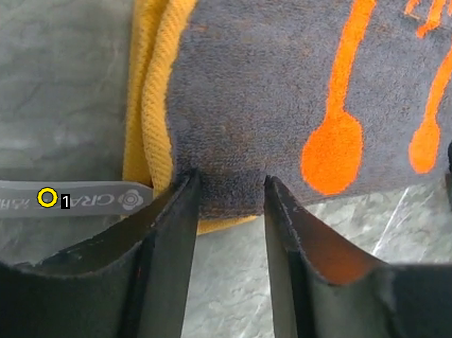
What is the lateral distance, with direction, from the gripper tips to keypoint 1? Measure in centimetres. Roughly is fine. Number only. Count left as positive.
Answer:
5
